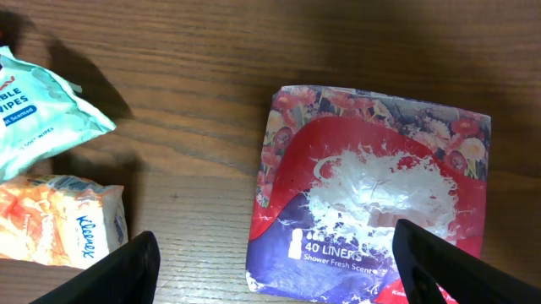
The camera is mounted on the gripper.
Suppose the teal packet near (49,121) gets carried past the liner packet near (374,157) to its far side. Would it go left or right across the image?
A. right B. left
=> A
If the image were rotated by four quarter turns, would the teal packet near (49,121) sit on the left or right?
A. right B. left
=> B
If someone looks at this photo as it is, which side, right or left, should they search for the liner packet near (374,157)?
A. right B. left
=> A
